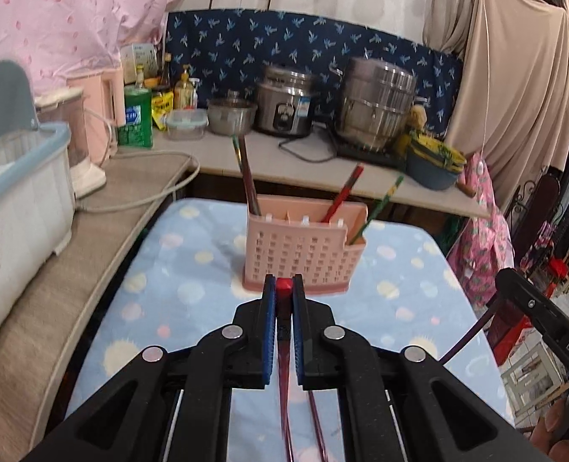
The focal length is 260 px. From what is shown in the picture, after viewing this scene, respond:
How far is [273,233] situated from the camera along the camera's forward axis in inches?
13.78

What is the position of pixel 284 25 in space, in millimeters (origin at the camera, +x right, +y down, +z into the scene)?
(0, -879, 861)

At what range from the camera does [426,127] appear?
1.037 meters

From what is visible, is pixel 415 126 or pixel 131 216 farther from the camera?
pixel 415 126

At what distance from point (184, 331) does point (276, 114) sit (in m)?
0.780

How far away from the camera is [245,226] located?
1.808 ft

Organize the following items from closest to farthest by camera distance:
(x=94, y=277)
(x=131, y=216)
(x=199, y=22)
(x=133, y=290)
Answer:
(x=94, y=277) → (x=133, y=290) → (x=131, y=216) → (x=199, y=22)

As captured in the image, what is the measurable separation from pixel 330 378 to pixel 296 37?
1.207 m

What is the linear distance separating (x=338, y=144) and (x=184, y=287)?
0.720m

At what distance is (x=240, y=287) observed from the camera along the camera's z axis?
0.423 metres

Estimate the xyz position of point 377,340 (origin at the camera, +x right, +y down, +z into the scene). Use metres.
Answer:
(0.146, 0.175, 0.367)

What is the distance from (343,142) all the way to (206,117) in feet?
1.631

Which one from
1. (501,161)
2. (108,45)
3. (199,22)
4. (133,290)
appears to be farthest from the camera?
(501,161)

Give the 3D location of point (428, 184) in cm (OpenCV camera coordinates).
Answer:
(51.7, -16.0, 82.1)

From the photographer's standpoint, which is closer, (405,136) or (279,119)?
(279,119)

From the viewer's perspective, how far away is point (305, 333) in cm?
7.8

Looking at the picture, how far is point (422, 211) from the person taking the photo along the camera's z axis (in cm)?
87.6

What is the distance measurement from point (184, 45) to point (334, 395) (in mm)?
1352

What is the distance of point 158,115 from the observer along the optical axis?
835mm

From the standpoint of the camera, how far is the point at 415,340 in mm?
370

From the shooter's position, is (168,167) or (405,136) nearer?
(168,167)

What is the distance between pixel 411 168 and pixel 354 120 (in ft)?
0.906

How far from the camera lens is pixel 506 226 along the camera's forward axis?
89.4 centimetres
